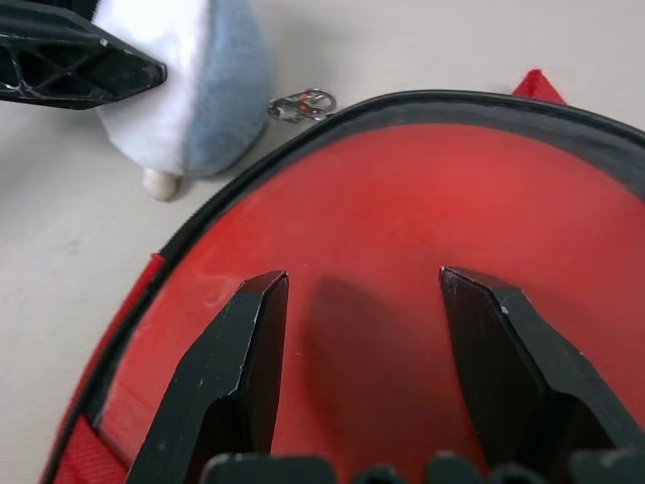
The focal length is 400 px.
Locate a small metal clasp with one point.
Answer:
[300, 104]

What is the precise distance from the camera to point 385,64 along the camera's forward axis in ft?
0.626

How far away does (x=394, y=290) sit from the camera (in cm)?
11.3

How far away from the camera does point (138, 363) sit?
0.122 m

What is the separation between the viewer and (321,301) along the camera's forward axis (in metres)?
0.116

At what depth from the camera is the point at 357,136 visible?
5.75 inches

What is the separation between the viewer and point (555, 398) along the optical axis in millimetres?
60

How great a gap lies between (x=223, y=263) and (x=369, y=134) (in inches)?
2.75

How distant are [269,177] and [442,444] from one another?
101 millimetres

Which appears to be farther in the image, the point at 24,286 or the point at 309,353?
the point at 24,286

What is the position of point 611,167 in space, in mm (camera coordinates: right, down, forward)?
(88, -22, 117)

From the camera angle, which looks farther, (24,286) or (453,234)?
(24,286)

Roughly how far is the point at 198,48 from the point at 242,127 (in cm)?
3.6

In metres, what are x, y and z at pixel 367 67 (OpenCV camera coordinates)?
(0.024, -0.085, 0.193)

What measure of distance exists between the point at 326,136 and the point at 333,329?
0.249 feet

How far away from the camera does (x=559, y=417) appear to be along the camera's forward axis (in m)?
0.062

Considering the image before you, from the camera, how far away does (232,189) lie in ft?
0.494
